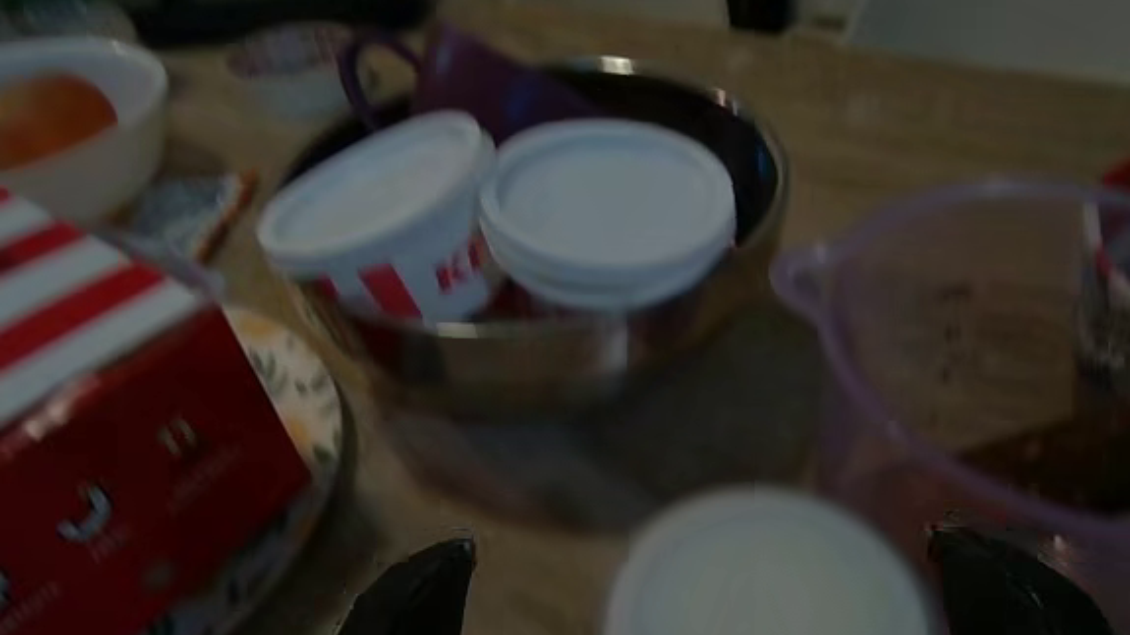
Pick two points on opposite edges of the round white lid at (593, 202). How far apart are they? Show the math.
Real size ≈ 8.7 cm
Endpoints: (482, 202), (734, 202)
Size in pixels = 734 - 482 = 252 px
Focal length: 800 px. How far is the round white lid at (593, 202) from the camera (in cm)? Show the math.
Depth = focal length · real size / size in pixels = 800 · 8.7 / 252 = 27.6 cm
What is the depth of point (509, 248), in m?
0.266
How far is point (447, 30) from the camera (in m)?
0.325
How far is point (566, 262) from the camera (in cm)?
25.8
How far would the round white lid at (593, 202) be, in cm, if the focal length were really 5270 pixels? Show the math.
Depth = focal length · real size / size in pixels = 5270 · 8.7 / 252 = 181.9 cm
